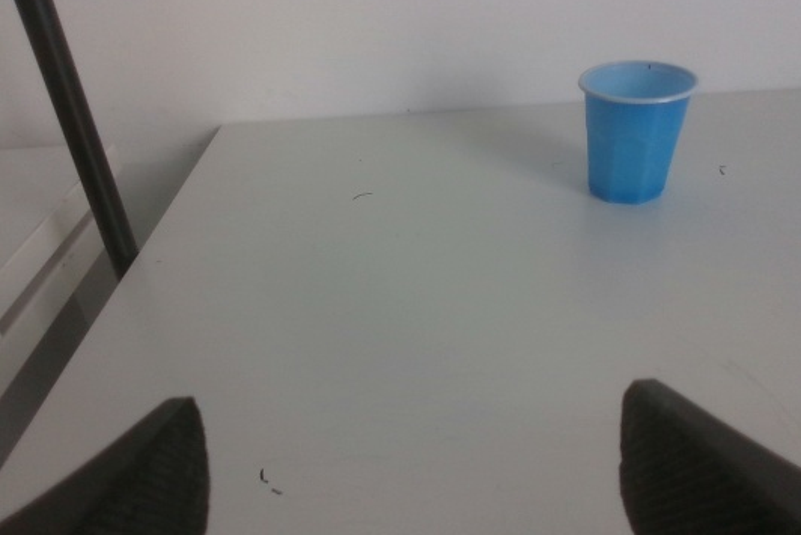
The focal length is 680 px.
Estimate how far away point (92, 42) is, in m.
0.60
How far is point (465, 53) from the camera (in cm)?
59.9
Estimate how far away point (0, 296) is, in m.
0.44
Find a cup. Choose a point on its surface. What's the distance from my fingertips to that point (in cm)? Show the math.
Where the fingertips would meet: pixel (426, 431), depth ≈ 11.9 cm
Cup: pixel (633, 158), depth ≈ 43.5 cm
Ahead = object depth − fingertip depth = 43.5 − 11.9 = 31.6 cm
Right of the fingertips ≈ 14.1 cm
Down from the fingertips ≈ -9.7 cm
Distance = √(ahead² + right² + down²) = √(31.6² + 14.1² + (-9.7)²) = 35.9 cm
